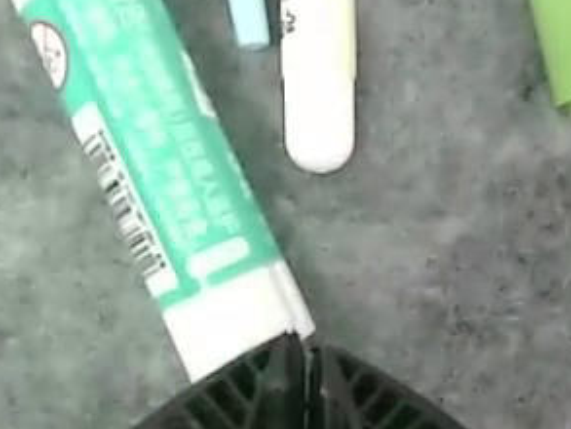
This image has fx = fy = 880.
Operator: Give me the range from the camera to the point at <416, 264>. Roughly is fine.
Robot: That's 0.15 meters.
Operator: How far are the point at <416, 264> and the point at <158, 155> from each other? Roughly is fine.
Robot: Roughly 0.05 meters in a straight line.
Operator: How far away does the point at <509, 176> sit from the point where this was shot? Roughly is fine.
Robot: Roughly 0.15 meters from the viewpoint.
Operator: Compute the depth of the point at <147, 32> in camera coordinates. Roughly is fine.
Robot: 0.13 meters, roughly.
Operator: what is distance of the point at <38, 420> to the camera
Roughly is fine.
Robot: 0.14 meters, roughly.
